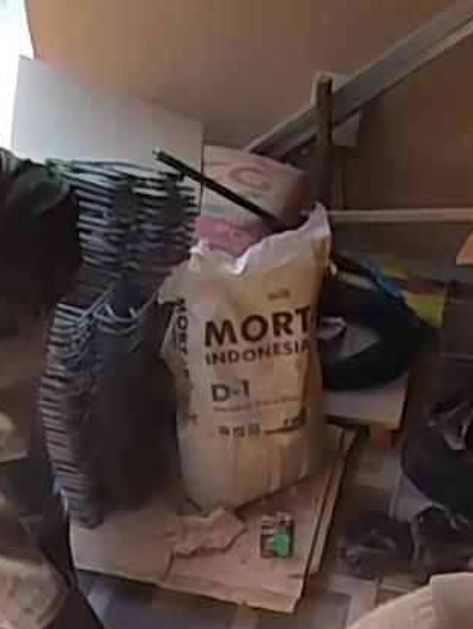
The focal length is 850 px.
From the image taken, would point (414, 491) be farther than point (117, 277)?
Yes

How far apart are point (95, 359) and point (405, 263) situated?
1.356m

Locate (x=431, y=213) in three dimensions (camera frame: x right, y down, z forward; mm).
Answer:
(548, -276, 2480)

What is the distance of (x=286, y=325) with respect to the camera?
1.625 metres

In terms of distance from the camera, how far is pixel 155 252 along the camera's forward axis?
1.514 metres

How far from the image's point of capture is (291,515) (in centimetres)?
172.8

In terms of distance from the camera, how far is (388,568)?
5.289ft

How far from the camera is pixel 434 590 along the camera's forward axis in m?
0.481

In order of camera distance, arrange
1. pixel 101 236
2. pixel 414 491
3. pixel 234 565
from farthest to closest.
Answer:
pixel 414 491, pixel 234 565, pixel 101 236

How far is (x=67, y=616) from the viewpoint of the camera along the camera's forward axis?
1.270 metres

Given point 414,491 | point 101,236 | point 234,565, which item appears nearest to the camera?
point 101,236

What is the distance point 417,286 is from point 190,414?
1.075 meters

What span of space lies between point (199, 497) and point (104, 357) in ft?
1.238

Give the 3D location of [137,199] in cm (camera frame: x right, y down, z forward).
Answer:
(-17.3, -19.5, 155.3)

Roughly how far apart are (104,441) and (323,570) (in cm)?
52.5

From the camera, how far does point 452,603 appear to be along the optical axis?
1.544 feet

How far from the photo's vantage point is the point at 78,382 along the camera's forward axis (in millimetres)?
1492

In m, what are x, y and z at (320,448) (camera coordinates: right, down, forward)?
(0.174, 0.280, 1.757)

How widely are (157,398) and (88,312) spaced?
9.77 inches

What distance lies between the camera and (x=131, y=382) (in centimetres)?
154.7

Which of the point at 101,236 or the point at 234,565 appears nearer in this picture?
the point at 101,236

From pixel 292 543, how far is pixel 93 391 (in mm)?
519
